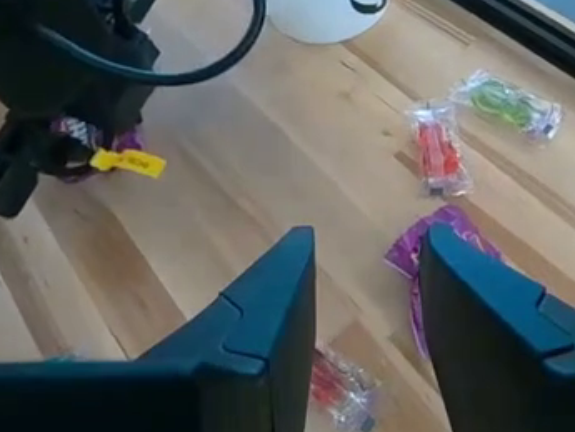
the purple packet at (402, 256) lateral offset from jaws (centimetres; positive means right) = +4
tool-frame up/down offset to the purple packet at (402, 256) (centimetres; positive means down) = +13
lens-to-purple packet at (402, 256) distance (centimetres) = 35
